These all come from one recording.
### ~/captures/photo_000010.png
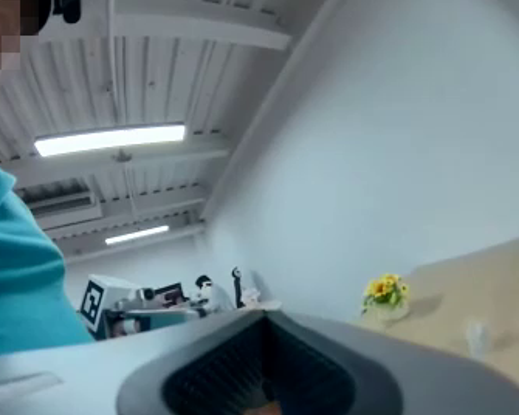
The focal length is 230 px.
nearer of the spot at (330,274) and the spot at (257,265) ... spot at (330,274)
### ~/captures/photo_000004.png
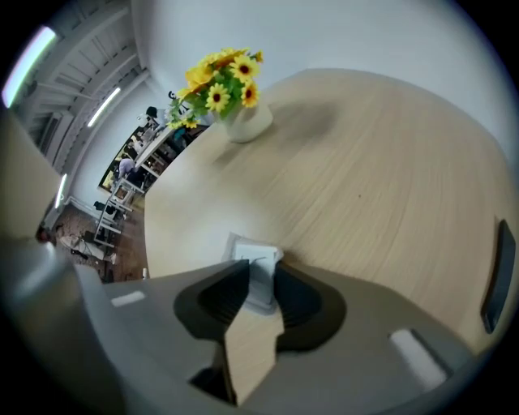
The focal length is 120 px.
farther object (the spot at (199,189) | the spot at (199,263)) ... spot at (199,189)
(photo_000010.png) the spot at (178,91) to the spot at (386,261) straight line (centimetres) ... 244
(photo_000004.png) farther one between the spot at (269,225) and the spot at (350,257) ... spot at (269,225)
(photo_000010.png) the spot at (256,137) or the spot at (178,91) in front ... spot at (178,91)
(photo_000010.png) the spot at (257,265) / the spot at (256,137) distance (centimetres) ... 178
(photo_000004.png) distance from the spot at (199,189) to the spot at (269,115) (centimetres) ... 20
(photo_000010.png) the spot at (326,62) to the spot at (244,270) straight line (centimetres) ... 321
